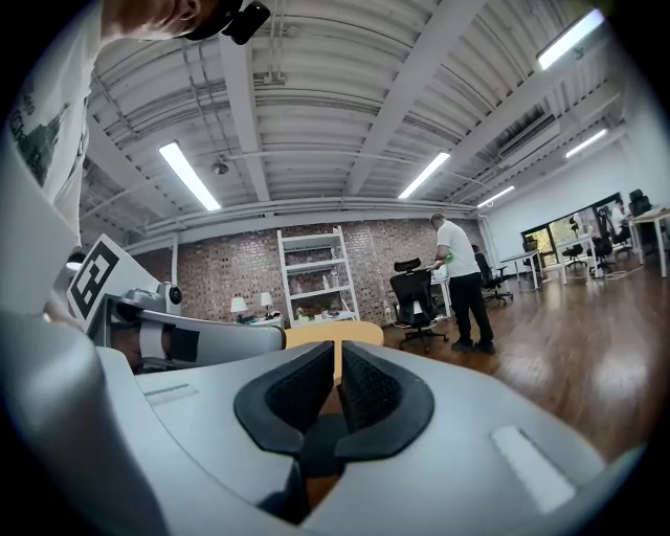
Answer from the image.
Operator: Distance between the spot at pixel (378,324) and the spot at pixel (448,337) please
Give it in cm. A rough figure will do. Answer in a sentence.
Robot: The Euclidean distance from the spot at pixel (378,324) to the spot at pixel (448,337) measures 136 cm.
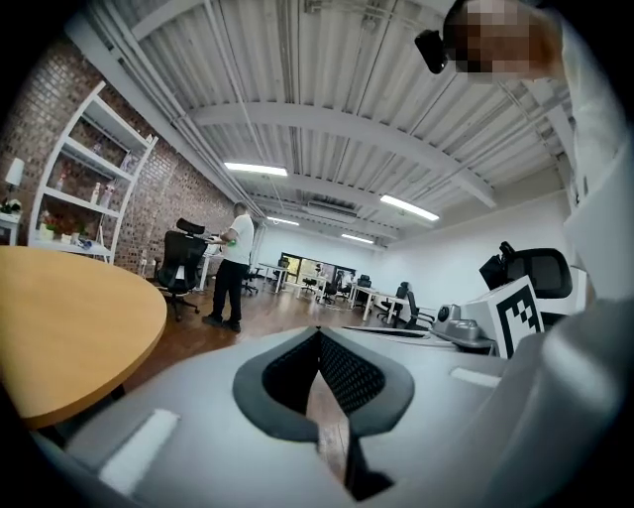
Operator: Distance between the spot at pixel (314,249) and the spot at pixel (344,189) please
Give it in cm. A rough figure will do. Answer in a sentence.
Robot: The Euclidean distance from the spot at pixel (314,249) to the spot at pixel (344,189) measures 252 cm.
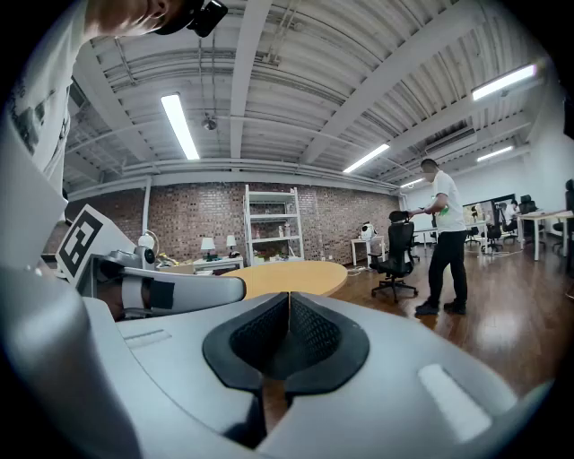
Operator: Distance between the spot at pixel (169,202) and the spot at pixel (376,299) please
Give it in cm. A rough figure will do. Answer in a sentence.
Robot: The Euclidean distance from the spot at pixel (169,202) to the spot at pixel (376,299) measures 408 cm.
